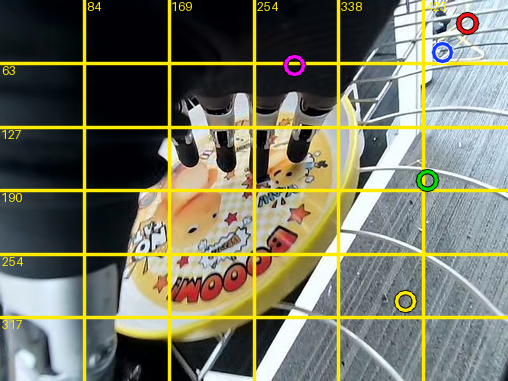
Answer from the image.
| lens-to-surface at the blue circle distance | 0.75 m. |
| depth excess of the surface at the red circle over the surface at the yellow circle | 0.30 m. |
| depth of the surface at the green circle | 0.57 m. |
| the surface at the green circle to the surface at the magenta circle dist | 0.64 m. |
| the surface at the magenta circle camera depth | 0.07 m. |
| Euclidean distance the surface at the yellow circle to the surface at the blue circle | 0.76 m. |
